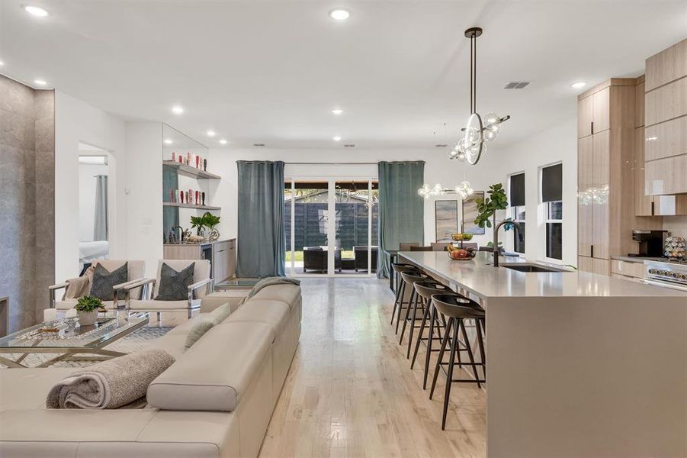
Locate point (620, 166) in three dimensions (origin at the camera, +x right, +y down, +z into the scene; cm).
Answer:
(312, -70, 461)

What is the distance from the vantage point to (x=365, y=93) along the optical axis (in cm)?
507

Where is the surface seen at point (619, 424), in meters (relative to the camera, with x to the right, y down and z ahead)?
(1.43, 1.01, 2.12)

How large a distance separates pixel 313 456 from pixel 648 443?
175 centimetres

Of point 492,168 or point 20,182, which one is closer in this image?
point 20,182

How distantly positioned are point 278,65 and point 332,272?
5607 millimetres

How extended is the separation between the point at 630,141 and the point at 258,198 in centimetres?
657

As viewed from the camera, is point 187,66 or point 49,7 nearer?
point 49,7

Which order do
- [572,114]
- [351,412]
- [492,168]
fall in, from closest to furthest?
[351,412] < [572,114] < [492,168]

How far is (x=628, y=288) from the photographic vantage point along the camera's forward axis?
7.59 ft

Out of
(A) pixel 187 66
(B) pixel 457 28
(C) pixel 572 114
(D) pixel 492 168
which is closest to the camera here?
(B) pixel 457 28

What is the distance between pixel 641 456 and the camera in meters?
2.11

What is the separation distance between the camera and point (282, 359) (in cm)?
292

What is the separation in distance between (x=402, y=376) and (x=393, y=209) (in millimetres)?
5794

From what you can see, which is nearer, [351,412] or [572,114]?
[351,412]

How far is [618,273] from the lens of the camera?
14.9 feet

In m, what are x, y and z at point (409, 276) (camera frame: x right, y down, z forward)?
(0.61, 0.44, 3.80)

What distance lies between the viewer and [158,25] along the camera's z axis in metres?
3.35

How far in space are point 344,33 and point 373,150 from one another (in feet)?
18.1

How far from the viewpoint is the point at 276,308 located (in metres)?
2.93

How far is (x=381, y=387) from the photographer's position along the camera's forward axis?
3066 millimetres

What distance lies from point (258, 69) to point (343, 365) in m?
3.08

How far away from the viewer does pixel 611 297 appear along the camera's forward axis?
2109mm
